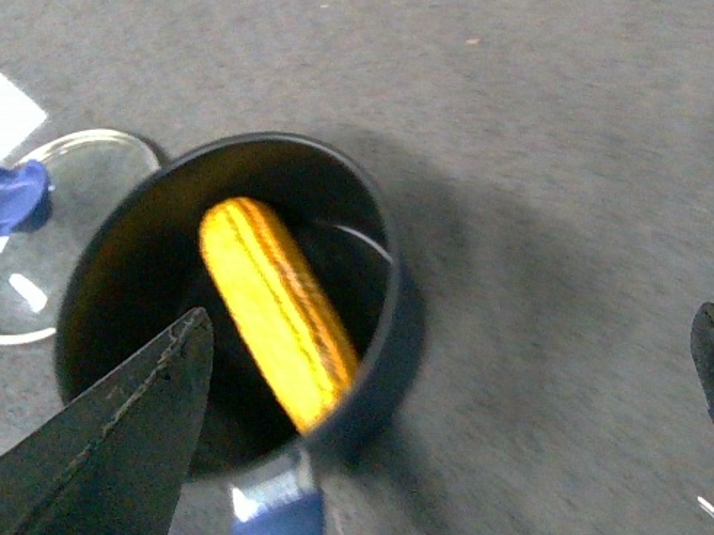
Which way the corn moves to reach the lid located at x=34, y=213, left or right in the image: left.
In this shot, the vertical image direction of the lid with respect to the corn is up.
